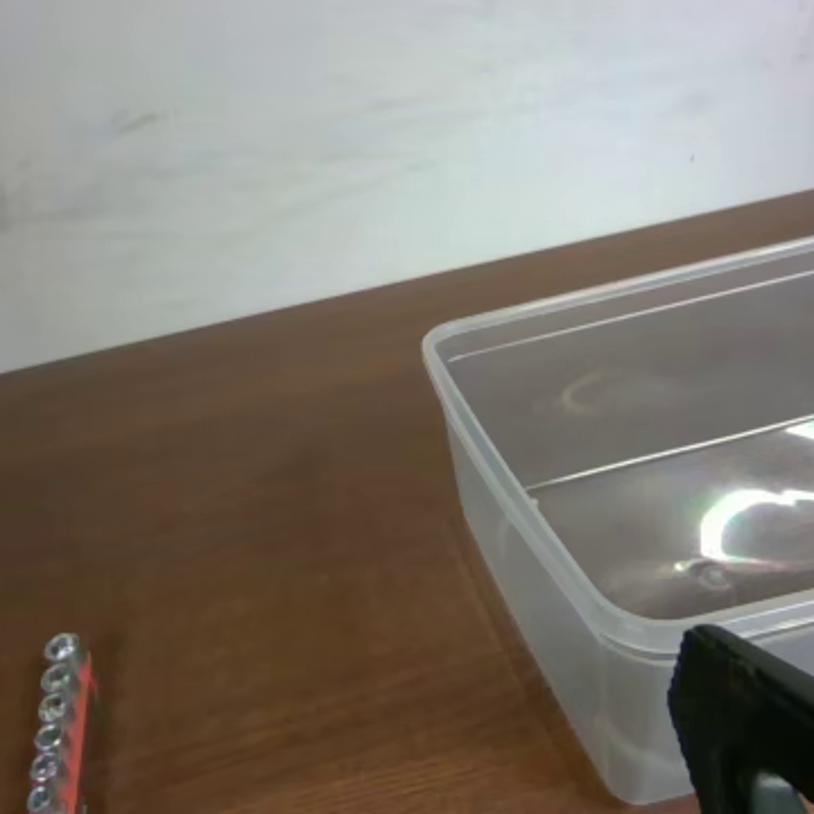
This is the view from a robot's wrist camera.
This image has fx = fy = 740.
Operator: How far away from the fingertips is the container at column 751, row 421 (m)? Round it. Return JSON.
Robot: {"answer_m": 0.35}
